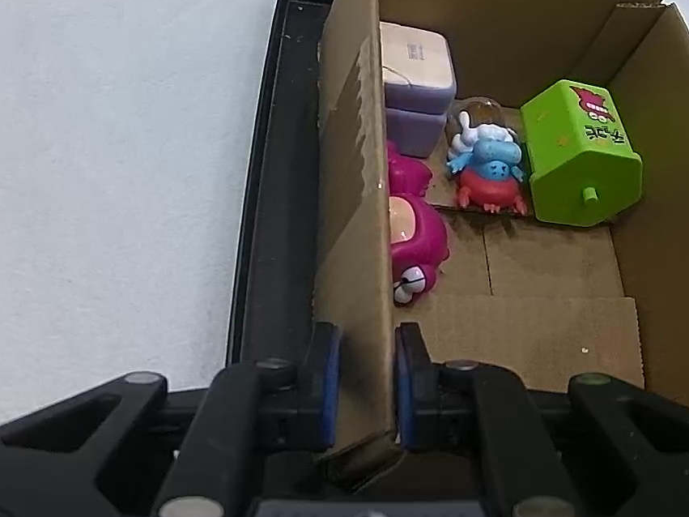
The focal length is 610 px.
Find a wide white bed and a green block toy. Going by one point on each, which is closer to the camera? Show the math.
Wide white bed: pixel (9, 43), depth ≈ 27.6 cm
Green block toy: pixel (580, 158), depth ≈ 24.7 cm
Comparison: 24.7 < 27.6
Answer: green block toy
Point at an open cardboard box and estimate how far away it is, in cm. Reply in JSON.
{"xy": [682, 172], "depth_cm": 24.0}
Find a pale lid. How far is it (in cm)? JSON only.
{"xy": [415, 77], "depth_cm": 24.8}
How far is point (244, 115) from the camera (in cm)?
28.5
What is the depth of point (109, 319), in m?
0.22
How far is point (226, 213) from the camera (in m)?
0.26
